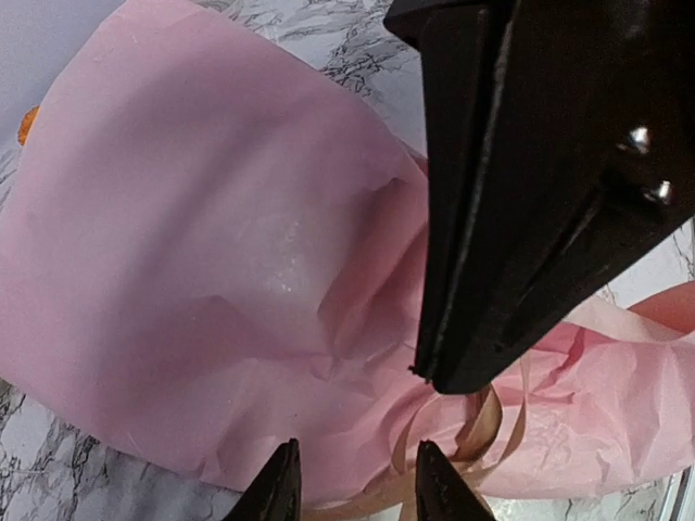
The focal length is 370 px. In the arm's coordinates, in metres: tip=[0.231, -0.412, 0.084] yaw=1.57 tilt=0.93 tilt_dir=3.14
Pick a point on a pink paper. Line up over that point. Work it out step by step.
Pink paper: pixel (197, 250)
Spot straight below the gripper: (358, 456)
Offset right in the picture ≈ -0.056 m
Offset up in the picture ≈ 0.067 m
Picture right, in the arm's axes = (cos(yaw), sin(yaw)) = (cos(1.57), sin(1.57)) = (0.001, 1.000)
Picture up, in the arm's axes = (-sin(yaw), cos(yaw)) = (-1.000, 0.001)
Move = offset right × picture right + offset up × picture up = -0.056 × (0.001, 1.000) + 0.067 × (-1.000, 0.001) = (-0.067, -0.056) m
Target = tip + move = (0.231, -0.412) + (-0.067, -0.056) = (0.164, -0.468) m
Distance to move = √((-0.067)² + (-0.056)²) = 0.087 m
Lined up already (within 0.02 m)? 0.087 ≥ 0.02, so no
